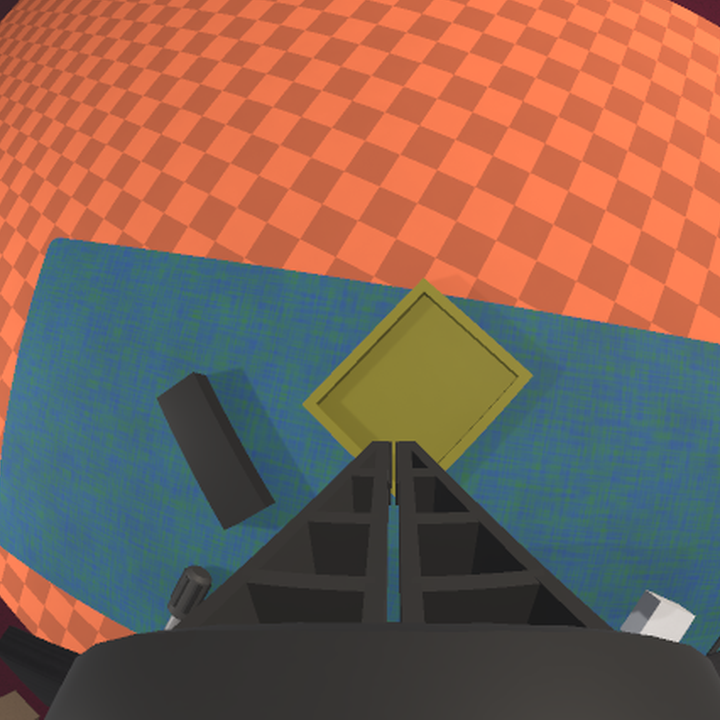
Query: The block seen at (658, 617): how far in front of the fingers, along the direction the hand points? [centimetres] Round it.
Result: around 5 centimetres
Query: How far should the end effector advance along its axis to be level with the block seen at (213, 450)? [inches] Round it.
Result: around 5 inches
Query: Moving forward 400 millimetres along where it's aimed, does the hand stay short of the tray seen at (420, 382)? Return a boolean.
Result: false
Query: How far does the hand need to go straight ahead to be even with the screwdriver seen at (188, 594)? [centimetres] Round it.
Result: around 8 centimetres
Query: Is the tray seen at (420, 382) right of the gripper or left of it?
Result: right
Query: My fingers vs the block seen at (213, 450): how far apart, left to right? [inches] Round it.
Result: left: 4 inches
